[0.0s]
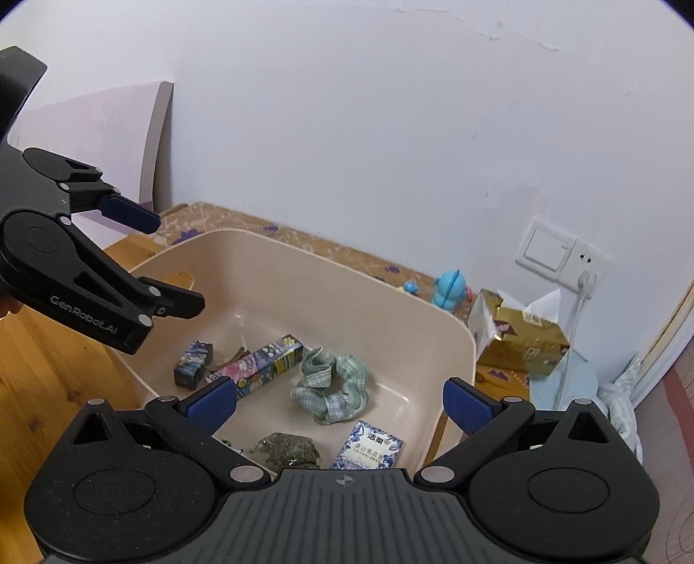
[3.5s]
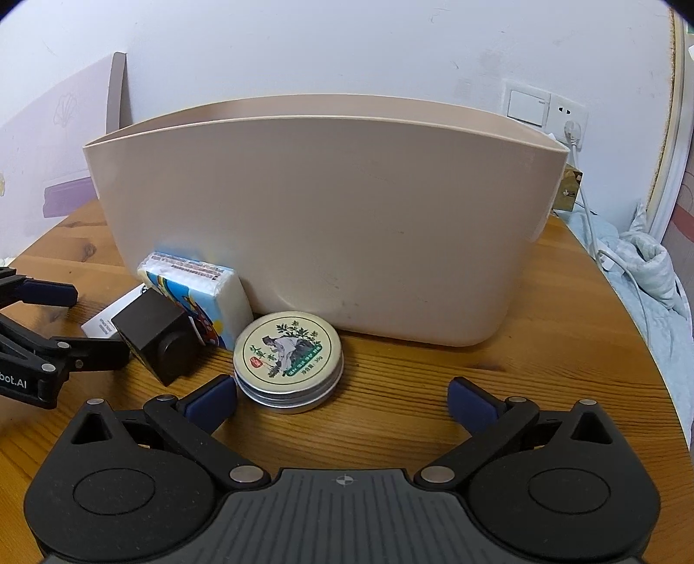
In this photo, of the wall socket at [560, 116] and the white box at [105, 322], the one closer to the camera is the white box.
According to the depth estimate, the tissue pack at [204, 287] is 15 cm from the camera.
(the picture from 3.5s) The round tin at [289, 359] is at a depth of 15 cm.
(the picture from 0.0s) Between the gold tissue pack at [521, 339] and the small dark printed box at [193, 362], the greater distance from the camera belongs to the gold tissue pack.
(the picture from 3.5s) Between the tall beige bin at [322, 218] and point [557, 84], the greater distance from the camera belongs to point [557, 84].
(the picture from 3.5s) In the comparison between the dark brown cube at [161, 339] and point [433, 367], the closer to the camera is the dark brown cube at [161, 339].
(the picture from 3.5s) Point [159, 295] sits 16 cm from the camera.
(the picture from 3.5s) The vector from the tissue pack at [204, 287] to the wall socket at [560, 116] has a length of 63 cm.
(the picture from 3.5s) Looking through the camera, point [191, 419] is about 9 cm away.
